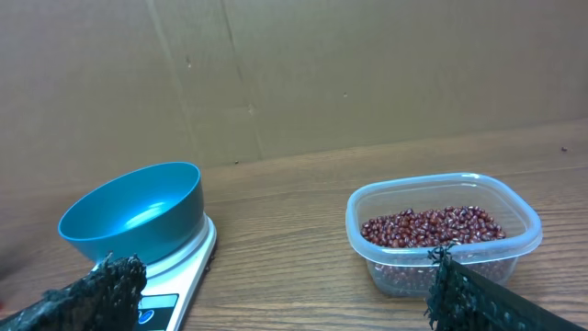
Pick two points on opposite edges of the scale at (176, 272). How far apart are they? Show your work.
Actual size ~ 5.8 cm
Edge pixels: (153, 263), (198, 286)
Size in pixels = sqrt((198 - 153)**2 + (286 - 263)**2) = 51 px
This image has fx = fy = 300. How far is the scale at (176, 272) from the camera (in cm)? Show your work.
Distance from the camera = focal length * actual size / size in pixels = 300 * 5.8 / 51 = 34.1 cm
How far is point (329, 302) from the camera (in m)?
0.30
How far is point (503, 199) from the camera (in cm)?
28.5
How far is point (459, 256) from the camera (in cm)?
23.0
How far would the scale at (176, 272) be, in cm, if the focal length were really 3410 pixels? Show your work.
Distance from the camera = focal length * actual size / size in pixels = 3410 * 5.8 / 51 = 387.8 cm
